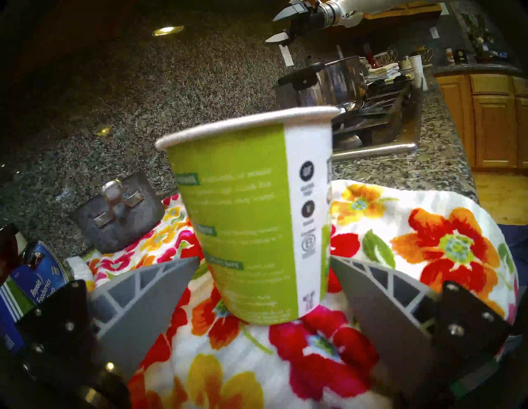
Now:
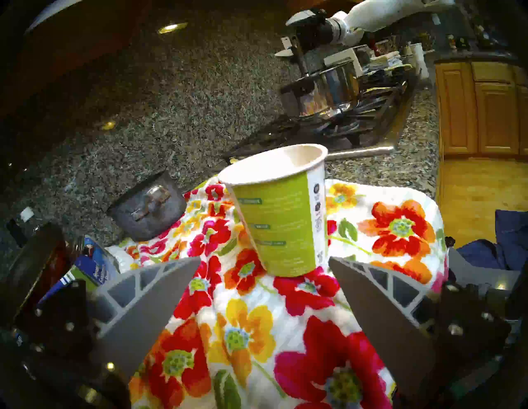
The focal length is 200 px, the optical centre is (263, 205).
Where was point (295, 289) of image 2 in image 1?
[306, 349]
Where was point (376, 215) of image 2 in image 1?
[416, 226]
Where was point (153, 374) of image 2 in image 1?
out of view
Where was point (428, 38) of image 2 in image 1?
[426, 52]
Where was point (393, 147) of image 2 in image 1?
[414, 144]
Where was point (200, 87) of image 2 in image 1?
[191, 86]
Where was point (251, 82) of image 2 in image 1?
[246, 86]
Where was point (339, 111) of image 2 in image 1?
[343, 110]
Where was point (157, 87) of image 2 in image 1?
[144, 82]
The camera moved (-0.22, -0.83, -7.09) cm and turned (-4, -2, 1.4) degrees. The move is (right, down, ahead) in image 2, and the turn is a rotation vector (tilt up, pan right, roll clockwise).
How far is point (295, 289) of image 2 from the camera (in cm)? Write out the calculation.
In image 1: (306, 349)
Lens distortion: too large to triangulate
Depth ≈ 16.1 cm
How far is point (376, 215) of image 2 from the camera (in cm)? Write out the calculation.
In image 1: (416, 226)
Lens distortion: too large to triangulate
Depth ≈ 19.3 cm
